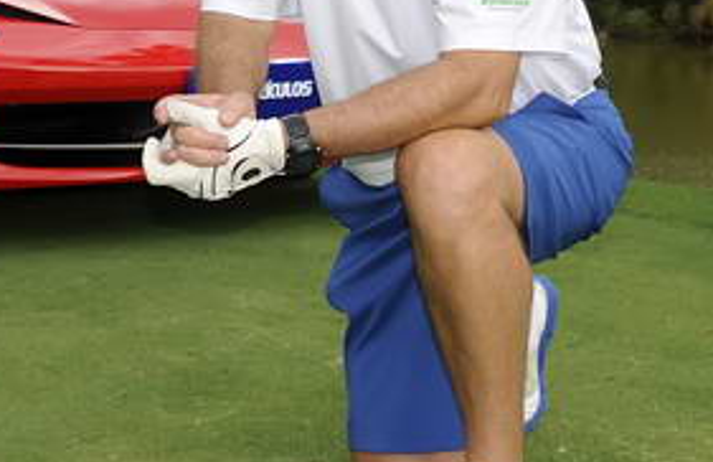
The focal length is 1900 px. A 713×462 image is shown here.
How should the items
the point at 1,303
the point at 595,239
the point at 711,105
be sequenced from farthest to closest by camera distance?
the point at 711,105, the point at 595,239, the point at 1,303

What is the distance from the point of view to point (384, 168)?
3.12 meters

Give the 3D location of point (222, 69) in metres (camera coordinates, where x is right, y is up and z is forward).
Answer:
(-0.23, 0.27, 3.19)

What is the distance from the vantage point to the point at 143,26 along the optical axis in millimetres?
5085

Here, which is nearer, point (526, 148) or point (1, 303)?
point (526, 148)

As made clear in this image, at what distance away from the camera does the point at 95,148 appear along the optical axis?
501 centimetres

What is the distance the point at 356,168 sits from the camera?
10.4 feet

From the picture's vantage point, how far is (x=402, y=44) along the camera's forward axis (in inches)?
120

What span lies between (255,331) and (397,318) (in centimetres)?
124

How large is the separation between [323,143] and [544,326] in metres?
0.79

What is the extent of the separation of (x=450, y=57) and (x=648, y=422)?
1116 mm

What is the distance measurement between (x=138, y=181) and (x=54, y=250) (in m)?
0.30

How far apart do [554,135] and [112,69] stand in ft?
7.18

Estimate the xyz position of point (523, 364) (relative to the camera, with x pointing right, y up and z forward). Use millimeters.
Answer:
(245, -195, 2841)

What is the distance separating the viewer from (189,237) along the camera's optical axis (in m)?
5.38

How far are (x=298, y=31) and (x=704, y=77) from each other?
1233cm

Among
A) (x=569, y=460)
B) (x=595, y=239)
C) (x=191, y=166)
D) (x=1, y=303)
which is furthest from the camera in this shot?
(x=595, y=239)

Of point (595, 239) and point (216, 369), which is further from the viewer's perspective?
point (595, 239)

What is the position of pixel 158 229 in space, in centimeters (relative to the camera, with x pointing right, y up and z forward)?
(-57, 0, 550)

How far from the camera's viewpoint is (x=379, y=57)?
121 inches

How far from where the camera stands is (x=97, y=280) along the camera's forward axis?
482 cm

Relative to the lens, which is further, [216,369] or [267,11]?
[216,369]

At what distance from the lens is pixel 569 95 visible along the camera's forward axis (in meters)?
3.12
